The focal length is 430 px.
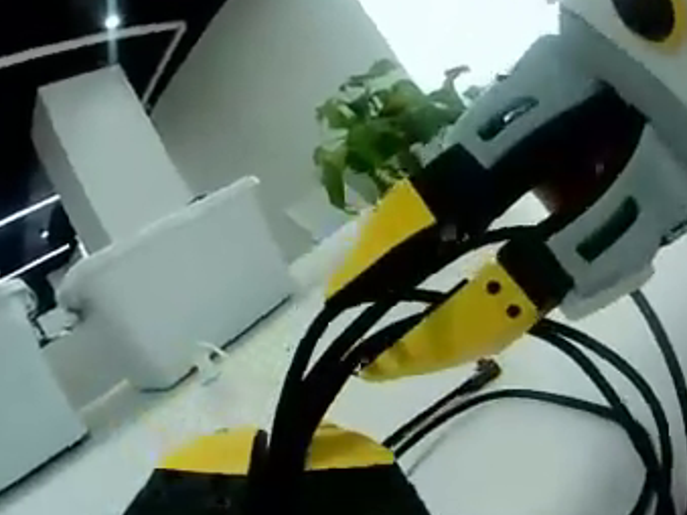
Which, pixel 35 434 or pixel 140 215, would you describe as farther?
pixel 140 215

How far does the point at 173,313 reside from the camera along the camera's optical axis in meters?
0.643

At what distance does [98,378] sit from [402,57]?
7.974 feet

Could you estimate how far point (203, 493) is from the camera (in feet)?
0.231

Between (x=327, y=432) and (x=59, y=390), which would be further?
(x=59, y=390)

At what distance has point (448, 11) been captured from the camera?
2179 millimetres

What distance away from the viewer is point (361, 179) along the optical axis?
3.089ft

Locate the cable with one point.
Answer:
[655, 481]

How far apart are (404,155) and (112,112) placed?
106.70 inches

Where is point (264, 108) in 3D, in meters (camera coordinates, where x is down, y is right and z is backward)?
(-1.195, -0.619, -3.250)

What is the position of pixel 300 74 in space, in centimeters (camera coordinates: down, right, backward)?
(-133.4, -28.6, -291.3)

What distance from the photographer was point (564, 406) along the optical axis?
0.616 ft

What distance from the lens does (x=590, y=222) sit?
0.114m

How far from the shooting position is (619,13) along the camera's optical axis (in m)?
0.087

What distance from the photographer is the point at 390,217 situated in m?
0.140

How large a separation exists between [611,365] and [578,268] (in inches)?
4.70

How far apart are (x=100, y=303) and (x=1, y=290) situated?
16.1 cm

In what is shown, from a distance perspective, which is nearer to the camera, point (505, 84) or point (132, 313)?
point (505, 84)
